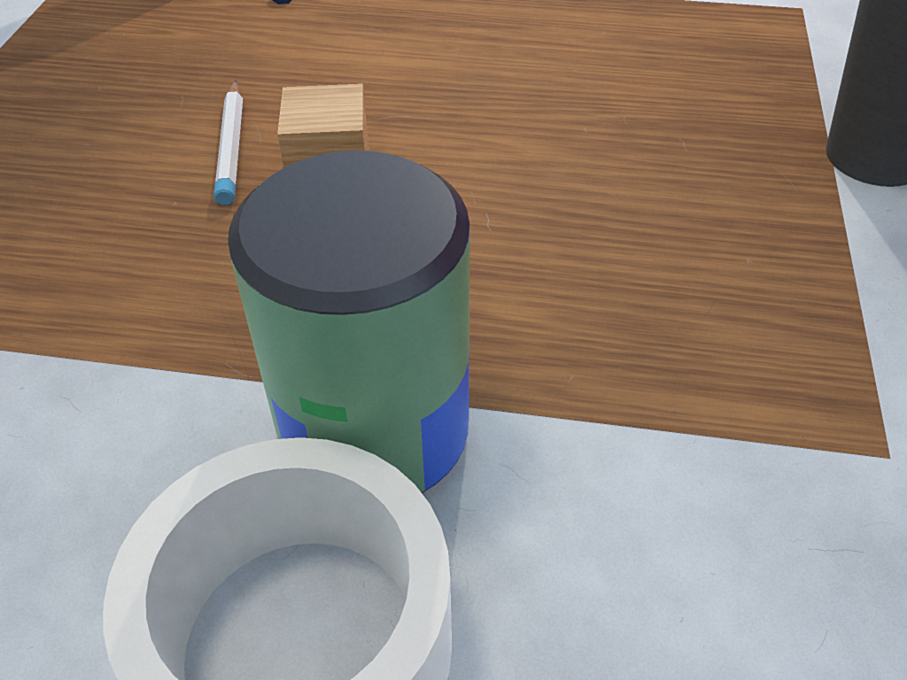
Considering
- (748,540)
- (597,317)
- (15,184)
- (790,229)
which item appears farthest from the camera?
(15,184)

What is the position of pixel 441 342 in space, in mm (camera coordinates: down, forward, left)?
(1, 282, 4)

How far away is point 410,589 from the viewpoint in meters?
0.260

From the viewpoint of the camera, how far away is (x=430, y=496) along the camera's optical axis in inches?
13.26

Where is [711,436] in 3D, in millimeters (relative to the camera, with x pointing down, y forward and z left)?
(38, 354, -101)

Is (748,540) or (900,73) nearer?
(748,540)

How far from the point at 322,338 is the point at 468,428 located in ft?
0.336

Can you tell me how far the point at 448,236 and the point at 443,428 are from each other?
0.077m

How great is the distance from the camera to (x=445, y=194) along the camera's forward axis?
28.2cm

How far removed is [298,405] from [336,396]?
18mm

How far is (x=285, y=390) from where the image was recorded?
11.47 inches

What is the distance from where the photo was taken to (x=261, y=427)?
1.178 ft

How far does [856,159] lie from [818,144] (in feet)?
0.106

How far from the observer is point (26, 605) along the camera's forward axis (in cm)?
30.9

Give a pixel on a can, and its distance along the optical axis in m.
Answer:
(360,305), 0.254 m

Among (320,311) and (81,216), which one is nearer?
(320,311)

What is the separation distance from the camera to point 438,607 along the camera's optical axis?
0.840 feet

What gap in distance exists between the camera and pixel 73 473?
0.345 meters
